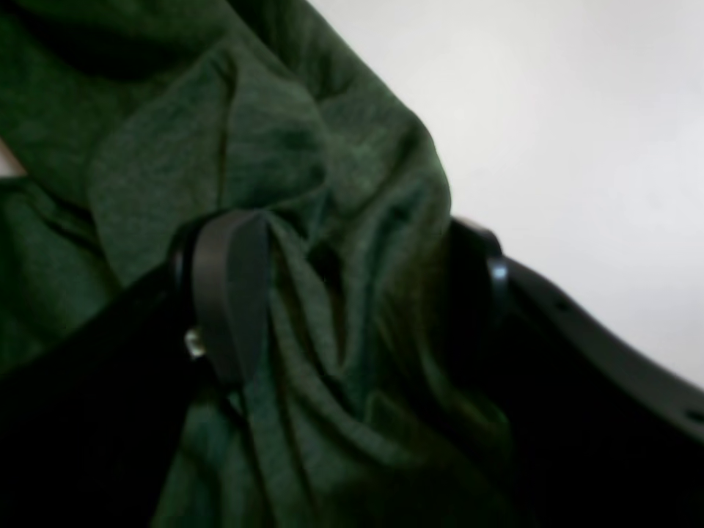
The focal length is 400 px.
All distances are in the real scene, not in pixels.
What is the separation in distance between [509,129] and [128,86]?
12.1cm

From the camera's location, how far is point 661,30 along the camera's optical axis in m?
0.110

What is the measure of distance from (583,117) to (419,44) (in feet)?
0.169

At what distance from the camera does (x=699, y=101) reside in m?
0.107

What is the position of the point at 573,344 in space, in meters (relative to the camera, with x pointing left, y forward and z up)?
(-0.036, 0.065, -0.013)

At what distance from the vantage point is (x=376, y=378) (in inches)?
3.87

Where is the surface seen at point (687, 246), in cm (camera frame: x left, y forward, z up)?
(-8.7, 10.5, 0.5)

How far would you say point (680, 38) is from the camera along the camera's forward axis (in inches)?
4.28

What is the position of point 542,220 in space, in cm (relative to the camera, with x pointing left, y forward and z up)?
(-5.2, 11.1, 1.2)

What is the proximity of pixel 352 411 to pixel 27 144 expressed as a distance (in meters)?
0.133

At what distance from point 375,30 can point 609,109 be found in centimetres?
7.1

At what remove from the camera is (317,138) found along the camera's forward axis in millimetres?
108

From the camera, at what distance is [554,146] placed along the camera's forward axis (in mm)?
112

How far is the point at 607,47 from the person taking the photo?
0.367ft

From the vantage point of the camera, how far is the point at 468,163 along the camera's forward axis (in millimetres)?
116

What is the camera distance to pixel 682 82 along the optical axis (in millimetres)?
108

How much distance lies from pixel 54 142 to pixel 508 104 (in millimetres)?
142

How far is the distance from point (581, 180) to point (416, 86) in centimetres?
5.4
